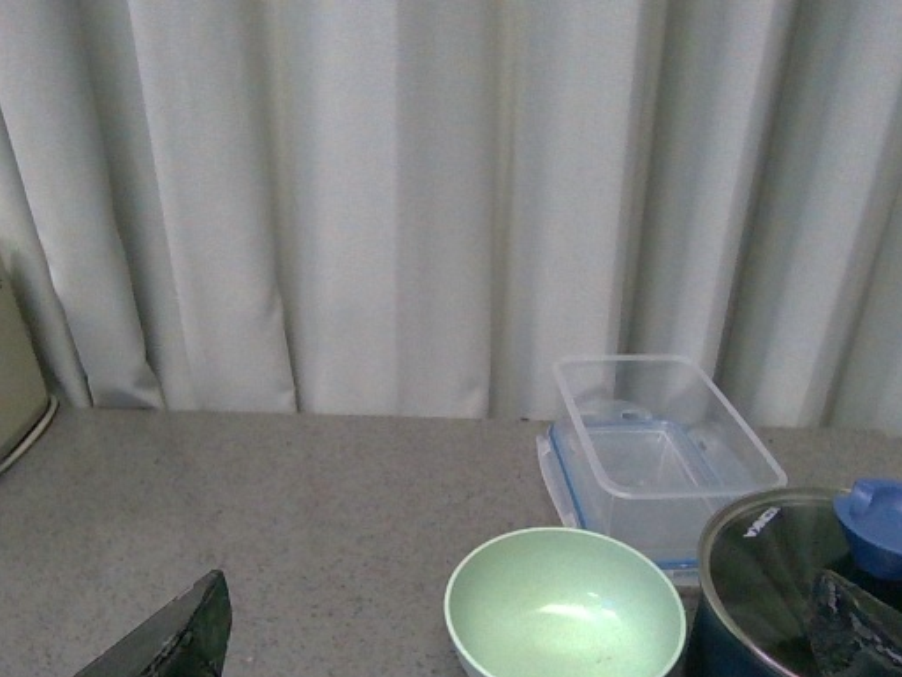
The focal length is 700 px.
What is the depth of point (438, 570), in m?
0.503
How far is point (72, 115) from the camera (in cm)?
54.1
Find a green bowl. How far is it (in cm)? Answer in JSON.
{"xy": [565, 623], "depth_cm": 44.0}
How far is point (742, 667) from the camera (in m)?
0.336
